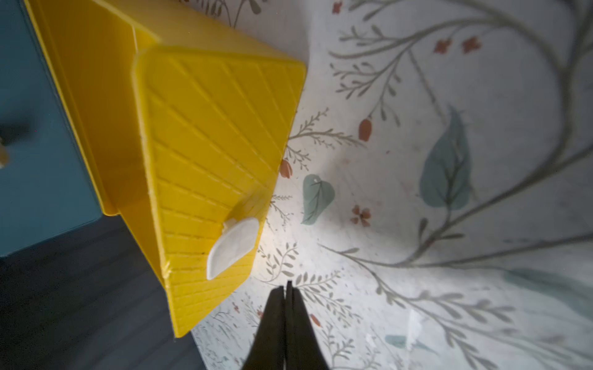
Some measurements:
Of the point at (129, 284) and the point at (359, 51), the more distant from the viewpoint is the point at (129, 284).
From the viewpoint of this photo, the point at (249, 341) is 252 millimetres away.
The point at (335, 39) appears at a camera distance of 83 millimetres.
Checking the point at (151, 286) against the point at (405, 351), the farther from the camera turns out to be the point at (151, 286).
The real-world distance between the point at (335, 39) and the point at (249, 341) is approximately 297 millimetres.
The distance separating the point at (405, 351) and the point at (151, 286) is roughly 617 millimetres.
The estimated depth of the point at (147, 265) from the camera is 541 millimetres.
